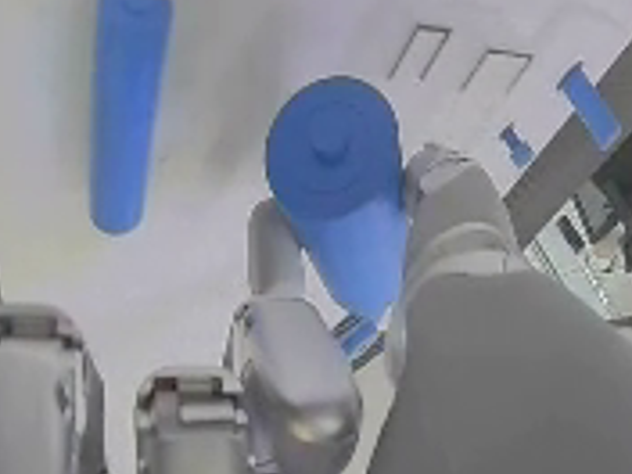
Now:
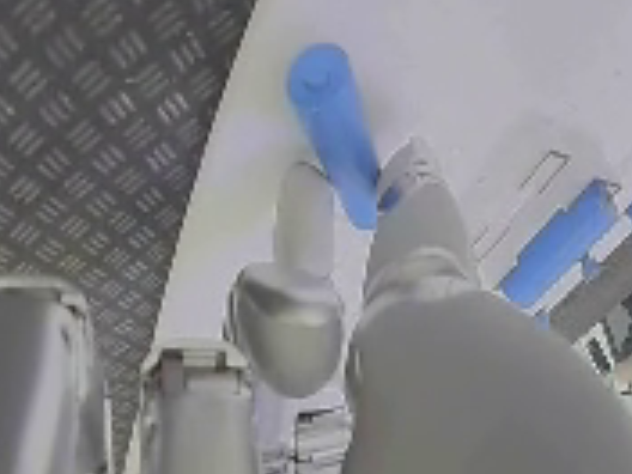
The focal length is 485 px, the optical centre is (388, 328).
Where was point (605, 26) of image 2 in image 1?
out of view
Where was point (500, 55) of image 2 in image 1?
out of view
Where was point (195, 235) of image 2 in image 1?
[7, 225]
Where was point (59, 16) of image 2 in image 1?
out of view
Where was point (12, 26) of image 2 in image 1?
out of view
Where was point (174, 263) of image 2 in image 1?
out of view
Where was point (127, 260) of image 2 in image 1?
out of view
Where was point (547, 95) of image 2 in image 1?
out of view
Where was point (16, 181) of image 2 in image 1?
out of view
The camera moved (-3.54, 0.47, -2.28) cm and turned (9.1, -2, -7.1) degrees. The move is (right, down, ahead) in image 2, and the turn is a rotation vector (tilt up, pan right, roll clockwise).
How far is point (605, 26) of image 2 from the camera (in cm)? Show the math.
Match in image 1: out of view, so can't triangulate
Depth ≈ 14.3 cm
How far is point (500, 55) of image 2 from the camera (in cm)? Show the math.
Match in image 1: out of view, so can't triangulate
Depth ≈ 13.0 cm
